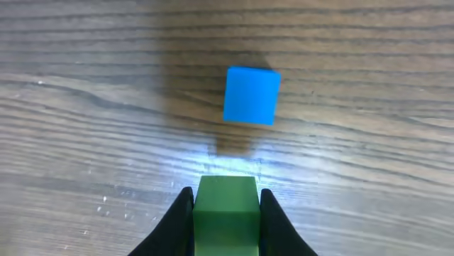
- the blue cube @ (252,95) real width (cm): 3
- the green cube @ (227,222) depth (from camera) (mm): 83
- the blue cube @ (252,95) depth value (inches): 5
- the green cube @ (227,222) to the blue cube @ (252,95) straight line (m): 0.06
